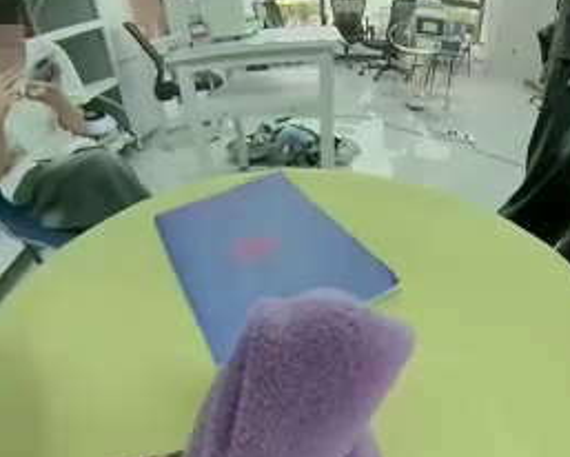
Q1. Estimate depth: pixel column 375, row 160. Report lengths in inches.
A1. 96 inches

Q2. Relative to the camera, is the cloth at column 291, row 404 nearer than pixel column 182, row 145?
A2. yes

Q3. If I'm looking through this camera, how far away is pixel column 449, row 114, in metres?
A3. 3.27 metres

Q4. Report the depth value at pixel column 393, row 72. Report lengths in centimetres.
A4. 448 centimetres

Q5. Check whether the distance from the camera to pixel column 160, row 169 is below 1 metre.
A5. no

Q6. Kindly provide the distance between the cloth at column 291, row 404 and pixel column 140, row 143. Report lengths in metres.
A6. 3.00 metres

